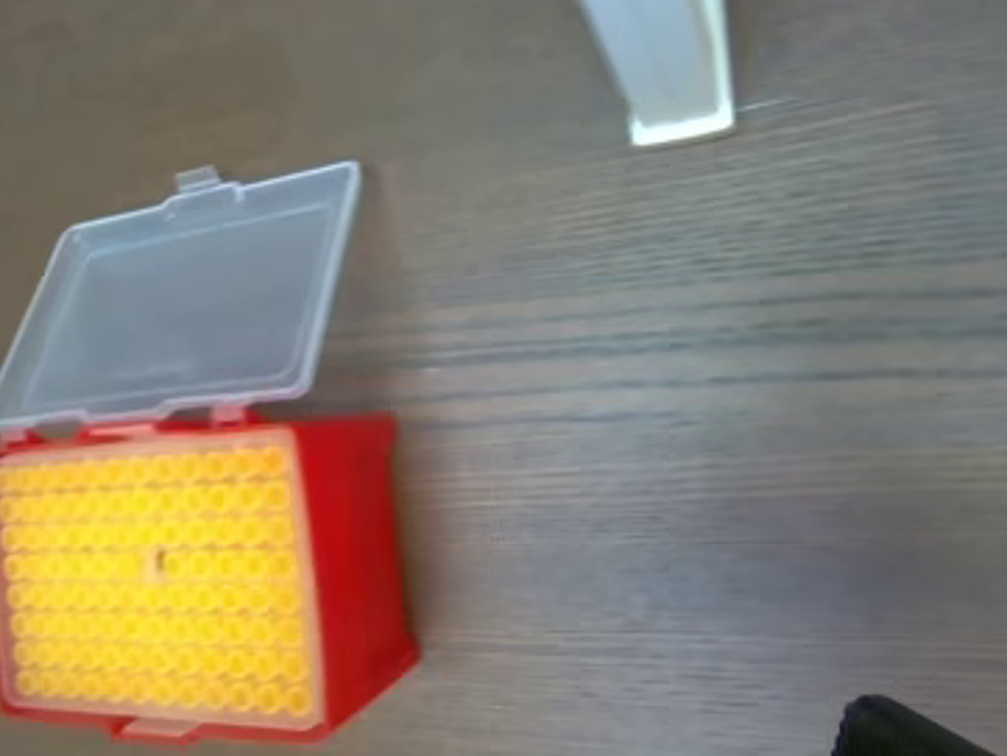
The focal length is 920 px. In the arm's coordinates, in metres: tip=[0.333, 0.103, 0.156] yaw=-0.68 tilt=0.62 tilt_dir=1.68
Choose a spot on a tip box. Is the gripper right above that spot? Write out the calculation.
Tip box: pixel (193, 612)
Spot straight below the gripper: (684, 505)
Error right in the image ≈ -0.121 m
Error up in the image ≈ -0.033 m
Image right, in the arm's axes = (cos(yaw), sin(yaw)) = (cos(-0.68), sin(-0.68)) = (0.778, -0.629)
Image up, in the arm's axes = (-sin(yaw), cos(yaw)) = (0.629, 0.778)
Move = error right × image right + error up × image up = -0.121 × (0.778, -0.629) + (-0.033) × (0.629, 0.778) = (-0.115, 0.050) m
New position = tip + move = (0.333, 0.103) + (-0.115, 0.050) = (0.218, 0.153) m
Length of the move = √((-0.115)² + 0.050²) = 0.125 m
Lined up (within 0.02 m)? 0.125 ≥ 0.02, so no
